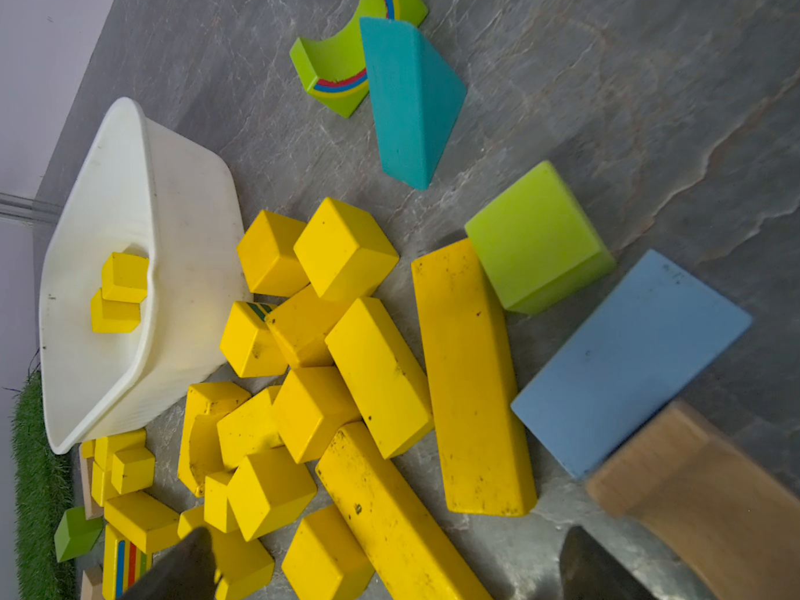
Q1. If a sensor reports each object's distance from the lens in meters, which reading would be higher, the small yellow block near (386,379) or the blue block near (665,323)?
A1. the small yellow block

Q2. Suppose a gust pushed the small yellow block near (386,379) rightward in the camera's view. Would that bring it nearer to the green cube near (533,236) side to side?
A2. yes

Q3. Suppose a bug flipped the camera feed horizontally. Would the blue block near (665,323) then show up to the right or left of the small yellow block near (386,379)?
A3. left

Q4. Scanning the photo from left to right, which object comes up first: the blue block near (665,323) or the green cube near (533,236)?
A4. the green cube

Q5. If a photographer sorted just the small yellow block near (386,379) and the blue block near (665,323) into near and far layers, would the blue block near (665,323) go in the foreground or the background?
A5. the foreground

